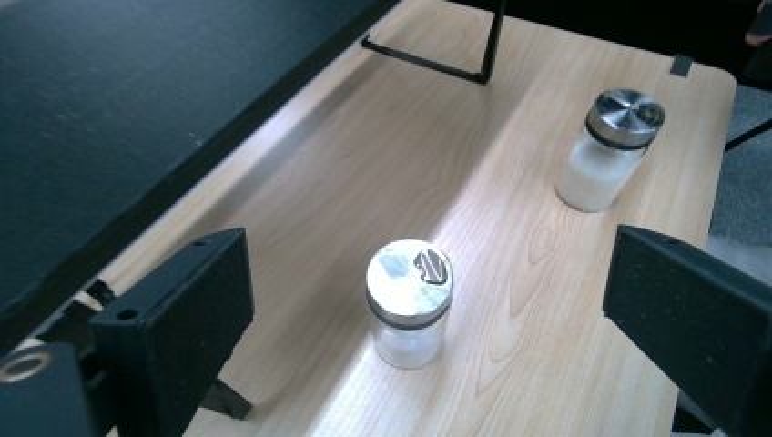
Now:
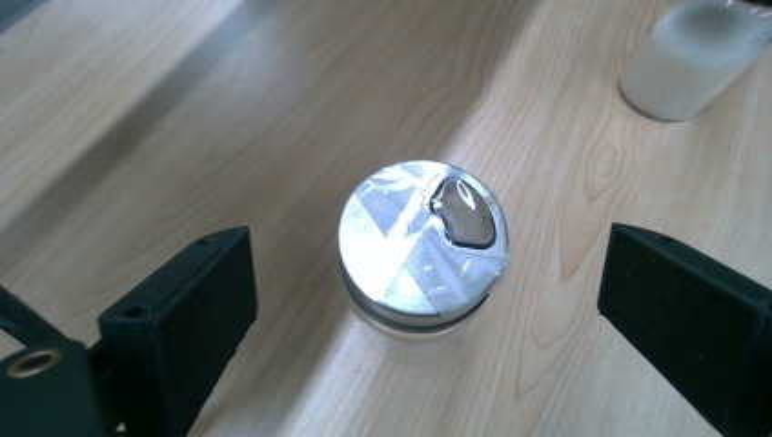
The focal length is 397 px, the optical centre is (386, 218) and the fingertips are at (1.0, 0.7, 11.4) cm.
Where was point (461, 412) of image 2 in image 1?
[439, 403]
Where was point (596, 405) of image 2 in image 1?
[529, 400]
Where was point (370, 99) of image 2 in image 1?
[384, 193]
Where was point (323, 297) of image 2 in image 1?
[350, 325]
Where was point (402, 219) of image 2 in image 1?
[400, 269]
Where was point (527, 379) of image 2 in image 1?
[484, 382]
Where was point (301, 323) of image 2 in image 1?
[335, 342]
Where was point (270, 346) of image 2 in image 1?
[314, 357]
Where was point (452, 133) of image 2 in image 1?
[439, 218]
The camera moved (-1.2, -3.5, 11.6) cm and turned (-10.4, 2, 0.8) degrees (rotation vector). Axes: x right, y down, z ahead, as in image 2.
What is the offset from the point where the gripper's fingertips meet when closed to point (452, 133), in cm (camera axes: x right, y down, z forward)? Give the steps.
Same point in image 1: (439, 218)
Lens distortion: small
Corrected for the turn = (439, 218) rotated by (10.4, -2, -0.8) degrees = (425, 145)
Shift in x = 425 − 452 = -27 px
Pixels from centre = 425 − 386 = 39 px
Depth = (focal length × move right − pixels from centre × move ahead) / shift = (397 × (-1.2) − 39 × 11.6) / (-27) = (-476.4 − 452.4) / (-27) = -928.8 / (-27) = 34.4 cm
Right of the camera = (x − centre x) × depth / focal length = (452 − 386) × 34.4 / 397 = 5.7 cm
Down from the camera = (y − centre y) × depth / focal length = (133 − 218) × 34.4 / 397 = -7.4 cm
Offset = (right, down, depth) − fingertips = (5.7, -7.4, 34.4) − (1.0, 0.7, 11.4) = (4.7, -8.1, 23.0) cm
Is that point where the fingertips would close? no
